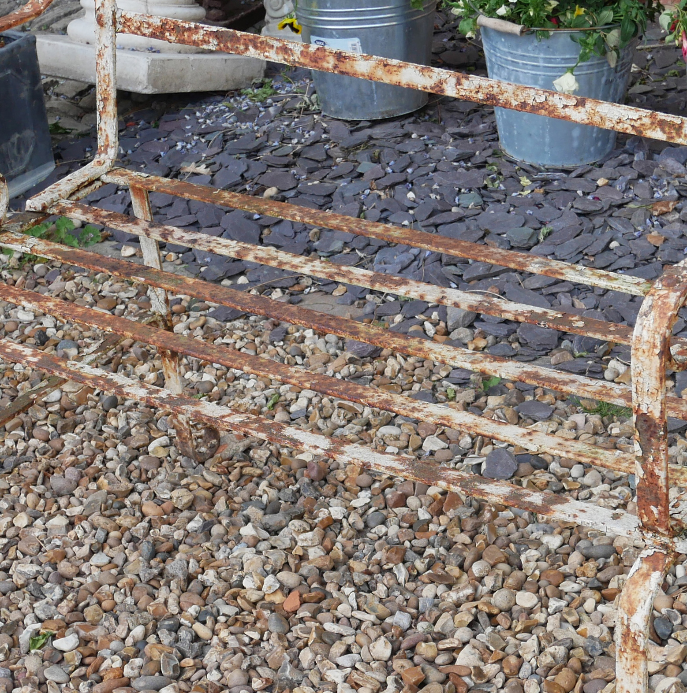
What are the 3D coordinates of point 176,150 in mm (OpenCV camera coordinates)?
(-468, -546, 4064)

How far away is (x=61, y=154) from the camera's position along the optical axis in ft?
13.8

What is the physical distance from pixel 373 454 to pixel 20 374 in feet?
4.76

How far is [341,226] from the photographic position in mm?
2332

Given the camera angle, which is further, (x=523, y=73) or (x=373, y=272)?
(x=523, y=73)

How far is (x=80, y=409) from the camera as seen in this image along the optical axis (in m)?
3.05

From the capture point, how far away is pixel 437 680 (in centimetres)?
226

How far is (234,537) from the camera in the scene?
263cm

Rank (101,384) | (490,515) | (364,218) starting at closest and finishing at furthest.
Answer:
(101,384) < (490,515) < (364,218)

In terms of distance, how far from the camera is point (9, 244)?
7.90ft

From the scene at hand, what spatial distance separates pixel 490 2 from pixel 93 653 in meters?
2.05

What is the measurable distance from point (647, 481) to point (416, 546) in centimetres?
109

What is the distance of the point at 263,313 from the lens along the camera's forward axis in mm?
2184

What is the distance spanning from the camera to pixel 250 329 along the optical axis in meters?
3.30

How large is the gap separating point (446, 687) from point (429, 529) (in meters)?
0.41

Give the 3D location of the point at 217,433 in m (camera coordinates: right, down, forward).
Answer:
(-0.26, 0.18, 2.91)

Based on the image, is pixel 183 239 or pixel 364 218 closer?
pixel 183 239

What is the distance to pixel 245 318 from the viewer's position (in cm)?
334

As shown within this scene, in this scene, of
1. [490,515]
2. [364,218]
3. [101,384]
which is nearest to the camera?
[101,384]

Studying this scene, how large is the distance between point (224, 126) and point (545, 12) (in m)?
1.05

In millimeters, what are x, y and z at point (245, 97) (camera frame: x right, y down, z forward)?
(-293, -747, 4367)

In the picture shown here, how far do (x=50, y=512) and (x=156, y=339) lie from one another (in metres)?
0.71

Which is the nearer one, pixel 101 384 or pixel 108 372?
pixel 101 384
